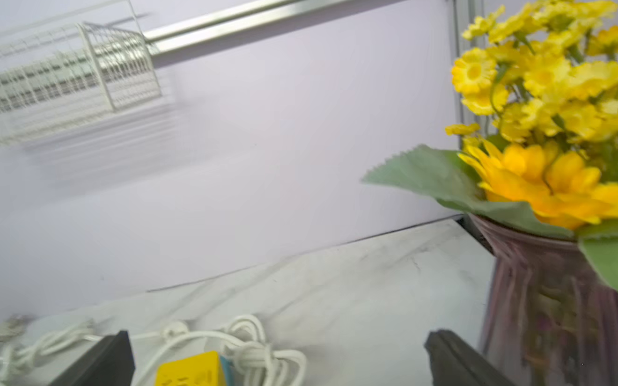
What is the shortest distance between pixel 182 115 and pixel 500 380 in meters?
0.48

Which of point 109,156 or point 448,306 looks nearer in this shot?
point 448,306

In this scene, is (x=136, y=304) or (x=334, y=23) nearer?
(x=334, y=23)

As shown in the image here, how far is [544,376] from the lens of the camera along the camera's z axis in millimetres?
238

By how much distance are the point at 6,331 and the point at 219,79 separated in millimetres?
593

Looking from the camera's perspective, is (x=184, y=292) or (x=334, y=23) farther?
(x=184, y=292)

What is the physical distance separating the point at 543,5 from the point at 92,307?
0.71 meters

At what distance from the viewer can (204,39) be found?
0.41m

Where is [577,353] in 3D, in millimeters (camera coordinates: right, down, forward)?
(161, 90, 218)

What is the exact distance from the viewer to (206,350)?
432 mm

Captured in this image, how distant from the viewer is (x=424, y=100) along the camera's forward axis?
0.52m

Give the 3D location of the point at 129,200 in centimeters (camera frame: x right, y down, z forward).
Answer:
(-30.1, 1.1, 49.6)

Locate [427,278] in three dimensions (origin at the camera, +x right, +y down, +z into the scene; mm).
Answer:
(165, 111, 479)

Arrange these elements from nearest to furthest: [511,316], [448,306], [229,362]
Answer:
1. [511,316]
2. [229,362]
3. [448,306]

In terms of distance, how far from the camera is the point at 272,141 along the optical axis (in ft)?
1.64

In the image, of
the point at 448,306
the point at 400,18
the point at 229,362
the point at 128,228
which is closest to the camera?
the point at 229,362

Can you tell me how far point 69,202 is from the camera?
48.4 cm

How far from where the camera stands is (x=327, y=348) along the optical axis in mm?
403

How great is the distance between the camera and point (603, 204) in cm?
15.4

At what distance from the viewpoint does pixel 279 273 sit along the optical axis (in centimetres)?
54.5

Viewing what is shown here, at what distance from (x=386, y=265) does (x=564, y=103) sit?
1.251ft

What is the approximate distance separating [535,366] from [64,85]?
59.0 centimetres

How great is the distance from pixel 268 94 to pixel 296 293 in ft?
0.95
